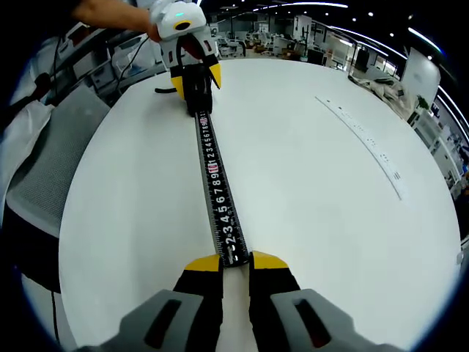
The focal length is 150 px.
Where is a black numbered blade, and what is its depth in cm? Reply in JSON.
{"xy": [230, 243], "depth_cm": 11.8}
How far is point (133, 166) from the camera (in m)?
0.189
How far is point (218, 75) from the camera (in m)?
0.229
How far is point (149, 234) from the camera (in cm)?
13.7
